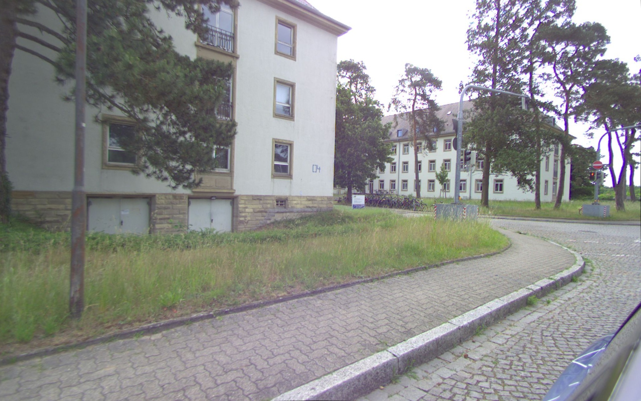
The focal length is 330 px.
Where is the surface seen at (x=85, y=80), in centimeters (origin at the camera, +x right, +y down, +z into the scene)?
(-218, -106, 314)

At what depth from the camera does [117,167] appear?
14.4 meters

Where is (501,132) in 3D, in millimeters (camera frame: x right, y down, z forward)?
(14841, -4967, 26523)

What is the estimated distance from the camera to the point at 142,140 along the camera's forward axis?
8.97 metres

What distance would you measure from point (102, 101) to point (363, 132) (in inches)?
1145

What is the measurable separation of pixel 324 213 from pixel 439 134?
152 ft

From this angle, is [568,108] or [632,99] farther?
[568,108]

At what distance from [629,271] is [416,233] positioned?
433 centimetres

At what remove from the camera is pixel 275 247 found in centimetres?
685

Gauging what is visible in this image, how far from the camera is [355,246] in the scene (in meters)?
6.92

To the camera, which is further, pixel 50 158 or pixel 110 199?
pixel 110 199

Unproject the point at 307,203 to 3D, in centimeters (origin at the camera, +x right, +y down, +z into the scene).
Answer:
(-54, 39, 2112)

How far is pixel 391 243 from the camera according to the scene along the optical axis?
730 cm

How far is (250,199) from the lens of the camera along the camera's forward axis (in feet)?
60.9

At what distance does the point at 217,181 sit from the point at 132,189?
13.0 ft

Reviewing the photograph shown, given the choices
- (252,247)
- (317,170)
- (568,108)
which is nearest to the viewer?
(252,247)

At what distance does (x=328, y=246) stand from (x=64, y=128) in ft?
41.7

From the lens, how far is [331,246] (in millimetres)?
6783

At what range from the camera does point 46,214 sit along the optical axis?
12971 millimetres

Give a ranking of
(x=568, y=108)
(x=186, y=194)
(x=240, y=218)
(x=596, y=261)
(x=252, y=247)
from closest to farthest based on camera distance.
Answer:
(x=252, y=247) → (x=596, y=261) → (x=186, y=194) → (x=240, y=218) → (x=568, y=108)

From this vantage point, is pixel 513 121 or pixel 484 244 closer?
pixel 484 244

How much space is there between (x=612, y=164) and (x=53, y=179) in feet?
122

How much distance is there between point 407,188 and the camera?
65.0m
